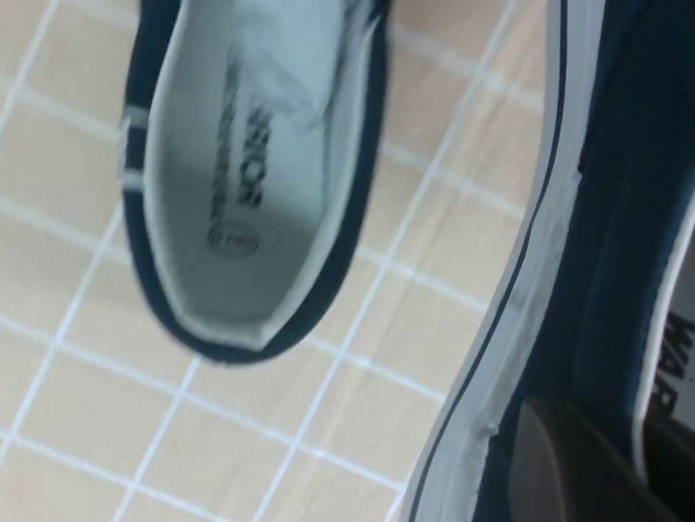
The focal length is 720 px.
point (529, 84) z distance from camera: 27.3 centimeters.
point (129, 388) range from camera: 25.9 centimeters.
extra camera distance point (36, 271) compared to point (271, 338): 6.1 centimeters.
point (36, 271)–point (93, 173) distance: 4.0 centimeters.
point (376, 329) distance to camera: 27.3 centimeters.
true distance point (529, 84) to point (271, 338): 14.9 centimeters.
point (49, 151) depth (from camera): 24.6 centimeters.
